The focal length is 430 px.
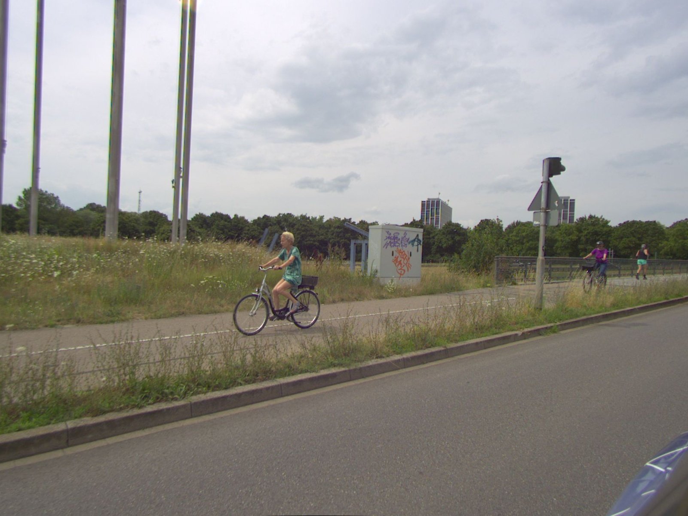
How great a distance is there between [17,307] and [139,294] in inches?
84.3

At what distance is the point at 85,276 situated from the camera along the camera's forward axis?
10.3 m

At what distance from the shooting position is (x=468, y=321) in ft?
26.0

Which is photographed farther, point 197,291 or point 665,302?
point 665,302

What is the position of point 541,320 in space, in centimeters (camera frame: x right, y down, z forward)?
(400, 123, 896)

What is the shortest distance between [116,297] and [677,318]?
1319 cm

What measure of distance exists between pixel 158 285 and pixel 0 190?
27.8 ft

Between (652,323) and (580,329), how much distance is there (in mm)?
2433

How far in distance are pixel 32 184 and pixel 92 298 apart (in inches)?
563

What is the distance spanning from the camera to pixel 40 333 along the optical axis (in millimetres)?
6227

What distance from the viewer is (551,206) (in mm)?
9827

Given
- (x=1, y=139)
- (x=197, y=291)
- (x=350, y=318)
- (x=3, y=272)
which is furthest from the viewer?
(x=1, y=139)

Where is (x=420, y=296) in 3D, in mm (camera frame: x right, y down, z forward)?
(2146, 1064, 12278)

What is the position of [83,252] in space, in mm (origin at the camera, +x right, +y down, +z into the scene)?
(-7702, -154, 12139)

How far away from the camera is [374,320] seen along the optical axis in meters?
8.46

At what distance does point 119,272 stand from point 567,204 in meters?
11.3

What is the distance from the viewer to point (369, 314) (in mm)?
8987

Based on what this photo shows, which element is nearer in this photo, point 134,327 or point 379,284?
point 134,327

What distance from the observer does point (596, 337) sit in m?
8.27

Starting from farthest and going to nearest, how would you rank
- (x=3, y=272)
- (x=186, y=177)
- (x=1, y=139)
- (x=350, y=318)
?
(x=186, y=177) → (x=1, y=139) → (x=3, y=272) → (x=350, y=318)

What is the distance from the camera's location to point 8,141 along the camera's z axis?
1367 cm

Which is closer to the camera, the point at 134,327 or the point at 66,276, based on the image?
the point at 134,327

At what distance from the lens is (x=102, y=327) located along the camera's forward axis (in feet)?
22.1
